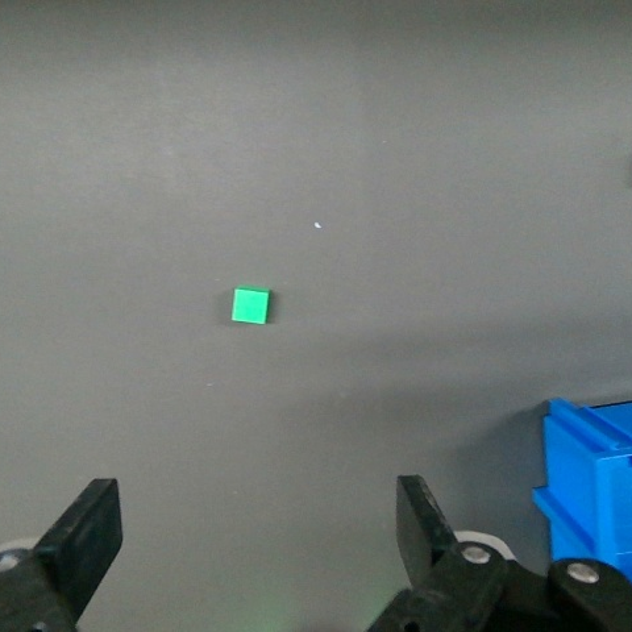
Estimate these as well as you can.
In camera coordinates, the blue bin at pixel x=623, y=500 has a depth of 25.3in.
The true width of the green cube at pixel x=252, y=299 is 1.5in.
